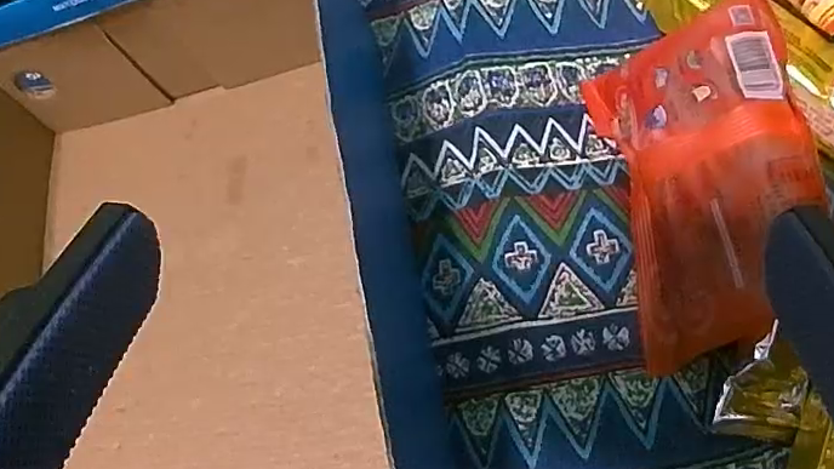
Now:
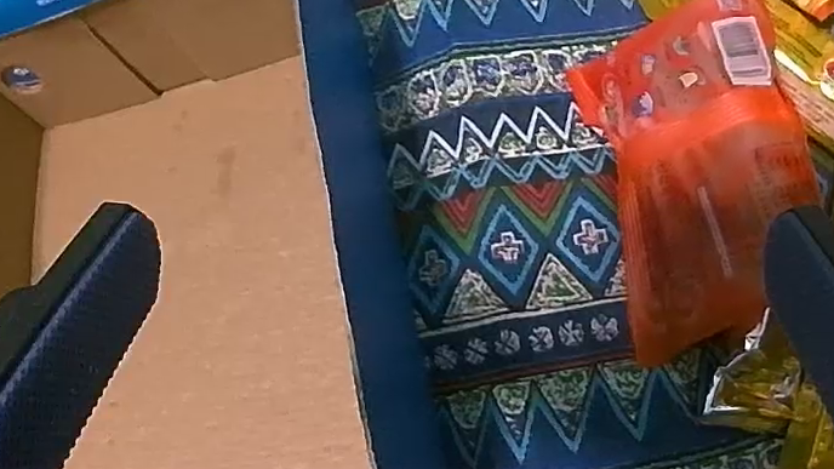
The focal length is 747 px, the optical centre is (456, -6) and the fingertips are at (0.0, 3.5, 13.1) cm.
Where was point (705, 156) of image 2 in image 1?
[717, 170]
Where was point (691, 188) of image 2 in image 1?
[703, 201]
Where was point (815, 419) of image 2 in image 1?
[822, 429]
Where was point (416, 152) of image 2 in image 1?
[430, 161]
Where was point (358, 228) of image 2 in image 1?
[373, 237]
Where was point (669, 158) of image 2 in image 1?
[682, 170]
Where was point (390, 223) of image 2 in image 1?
[404, 232]
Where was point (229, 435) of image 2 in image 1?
[239, 441]
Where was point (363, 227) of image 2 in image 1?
[378, 235]
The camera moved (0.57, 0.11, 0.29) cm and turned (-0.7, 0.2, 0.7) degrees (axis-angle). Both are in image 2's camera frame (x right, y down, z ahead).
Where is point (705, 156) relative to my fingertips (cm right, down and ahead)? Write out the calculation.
Same point in image 1: (717, 170)
Lens distortion: too large to triangulate
Depth by eye ≈ 27.9 cm
Right of the camera ≈ 9.8 cm
Down from the camera ≈ 6.4 cm
From the fingertips = (right, down, depth) - fingertips = (9.8, 6.4, 27.9) - (0.0, 3.5, 13.1) = (9.8, 2.9, 14.8) cm
Between the fingers? no
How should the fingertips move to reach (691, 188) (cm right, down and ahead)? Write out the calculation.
Same point in image 1: (703, 201)
Lens distortion: too large to triangulate
Depth by eye ≈ 27.7 cm
Right of the camera ≈ 9.3 cm
Down from the camera ≈ 7.6 cm
From the fingertips = (right, down, depth) - fingertips = (9.3, 7.6, 27.7) - (0.0, 3.5, 13.1) = (9.3, 4.1, 14.6) cm
Between the fingers? no
